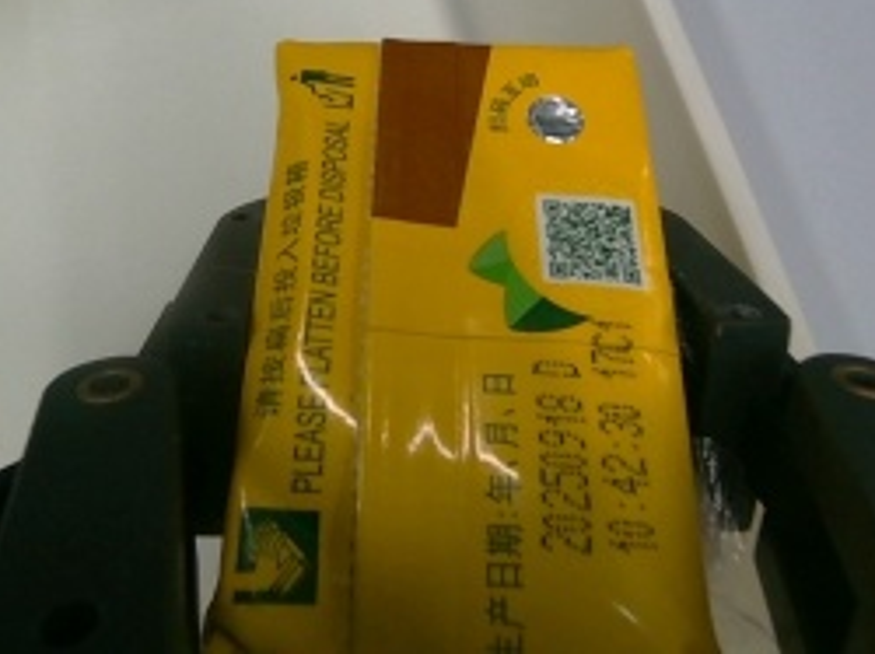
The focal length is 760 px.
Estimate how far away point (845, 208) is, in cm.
20.0
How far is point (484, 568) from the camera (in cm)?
6.5
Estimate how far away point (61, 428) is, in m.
0.064
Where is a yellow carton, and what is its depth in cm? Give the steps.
Location: (467, 354)
Endpoints: (253, 346), (677, 346)
Apparent span = 677 - 253 = 424 px
True span ≈ 4.1 cm
Distance = focal length * true span / apparent span = 760 * 4.1 / 424 = 7.3 cm
